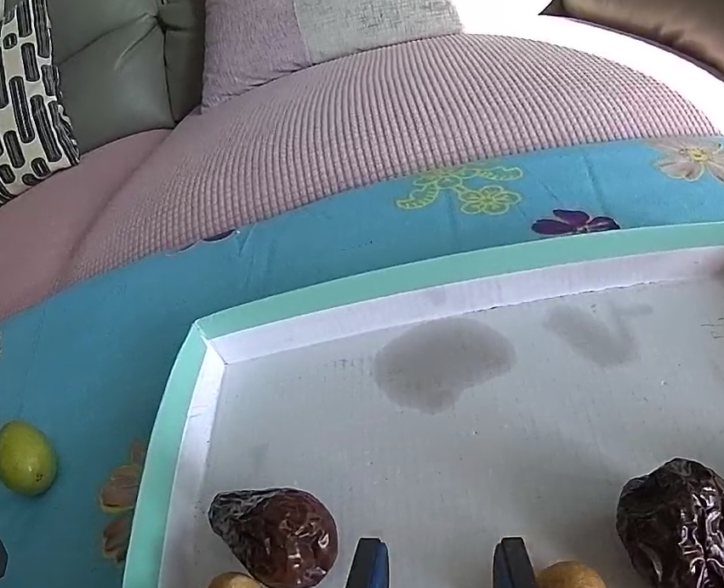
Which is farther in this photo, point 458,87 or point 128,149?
point 128,149

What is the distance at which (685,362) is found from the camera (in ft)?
0.607

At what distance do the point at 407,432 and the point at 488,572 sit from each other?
6.6 cm

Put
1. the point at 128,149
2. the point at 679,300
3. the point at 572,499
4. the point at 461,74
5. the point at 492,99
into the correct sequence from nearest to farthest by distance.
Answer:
the point at 572,499
the point at 679,300
the point at 492,99
the point at 461,74
the point at 128,149

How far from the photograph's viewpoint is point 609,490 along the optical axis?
0.155 m

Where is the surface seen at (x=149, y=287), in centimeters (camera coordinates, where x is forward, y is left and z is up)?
(35.5, 15.3, 1.1)

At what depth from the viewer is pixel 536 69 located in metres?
0.469

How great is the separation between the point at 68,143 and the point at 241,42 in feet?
1.199

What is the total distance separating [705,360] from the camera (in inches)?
7.20

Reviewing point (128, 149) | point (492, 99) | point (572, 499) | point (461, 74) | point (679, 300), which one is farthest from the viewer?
point (128, 149)

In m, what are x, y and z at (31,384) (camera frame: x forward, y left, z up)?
(0.322, 0.243, -0.049)

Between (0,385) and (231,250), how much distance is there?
0.714ft

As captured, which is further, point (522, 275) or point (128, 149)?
point (128, 149)

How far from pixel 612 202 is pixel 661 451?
172 millimetres

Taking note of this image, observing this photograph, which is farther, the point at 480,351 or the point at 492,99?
the point at 492,99

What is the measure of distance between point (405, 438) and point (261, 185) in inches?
11.88

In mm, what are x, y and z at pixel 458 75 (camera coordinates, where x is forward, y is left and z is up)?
(491, -88, 226)

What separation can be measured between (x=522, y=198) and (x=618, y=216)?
5.9cm

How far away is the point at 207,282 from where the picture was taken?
33.2 centimetres

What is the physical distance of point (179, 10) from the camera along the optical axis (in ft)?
2.781

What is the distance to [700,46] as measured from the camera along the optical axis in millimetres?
458

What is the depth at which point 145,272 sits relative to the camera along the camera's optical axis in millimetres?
373

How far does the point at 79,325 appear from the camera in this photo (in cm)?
35.3
